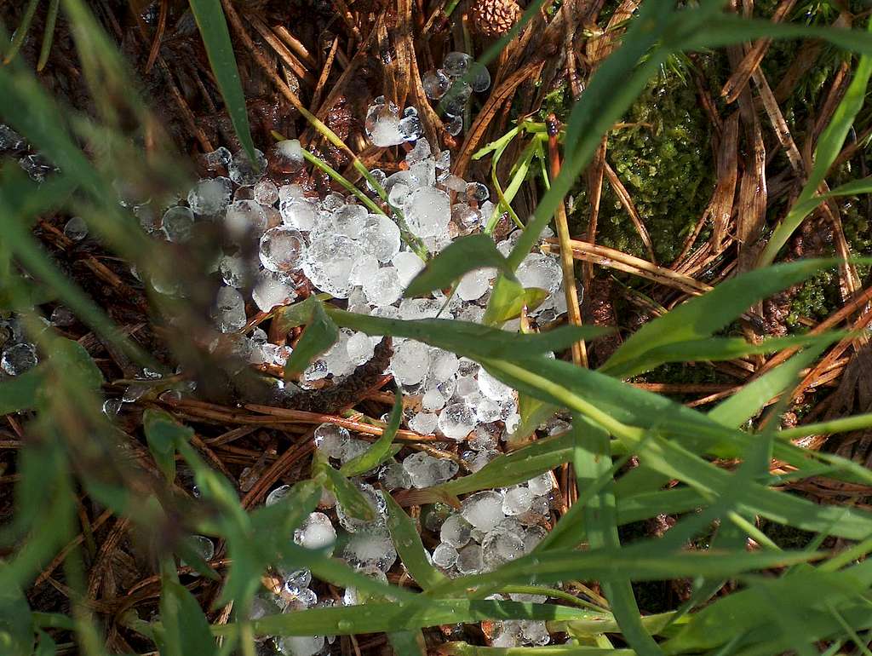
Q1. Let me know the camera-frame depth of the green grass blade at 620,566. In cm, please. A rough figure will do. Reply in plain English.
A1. The distance between the lens and the green grass blade at 620,566 is 15 cm.

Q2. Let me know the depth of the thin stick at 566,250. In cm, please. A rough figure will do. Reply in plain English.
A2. The distance between the lens and the thin stick at 566,250 is 21 cm.

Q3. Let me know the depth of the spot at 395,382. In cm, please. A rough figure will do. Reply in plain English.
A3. The distance between the lens and the spot at 395,382 is 21 cm.

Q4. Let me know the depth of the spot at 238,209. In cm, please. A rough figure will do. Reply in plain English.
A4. The distance between the lens and the spot at 238,209 is 21 cm.

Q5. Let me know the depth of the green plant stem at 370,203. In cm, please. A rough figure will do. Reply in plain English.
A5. The distance between the lens and the green plant stem at 370,203 is 21 cm.

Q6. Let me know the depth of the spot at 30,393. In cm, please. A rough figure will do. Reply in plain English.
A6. The distance between the lens and the spot at 30,393 is 17 cm.

